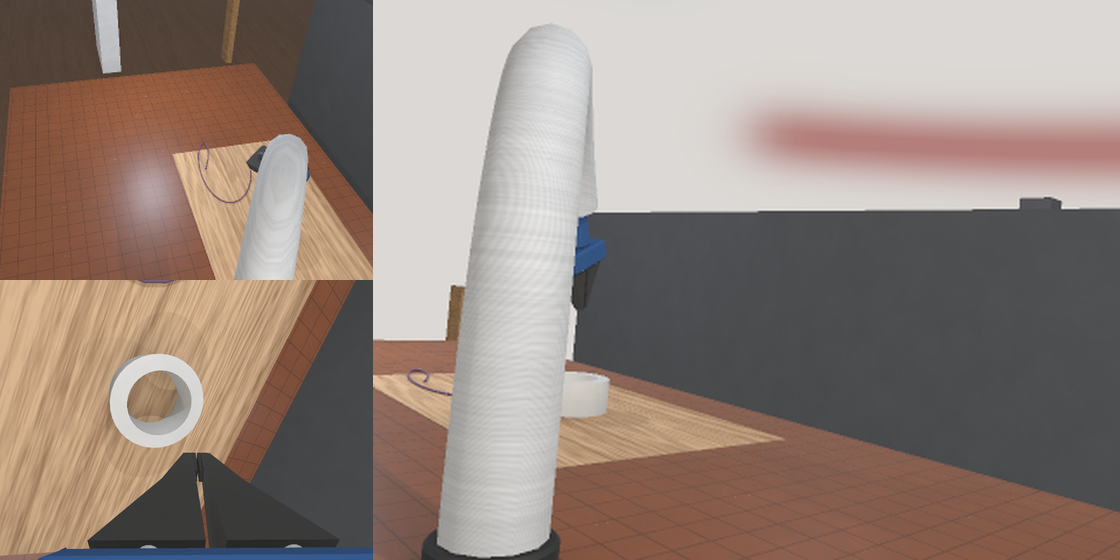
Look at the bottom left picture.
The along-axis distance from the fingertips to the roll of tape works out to 0.128 m.
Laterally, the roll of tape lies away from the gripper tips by 0.013 m to the left.
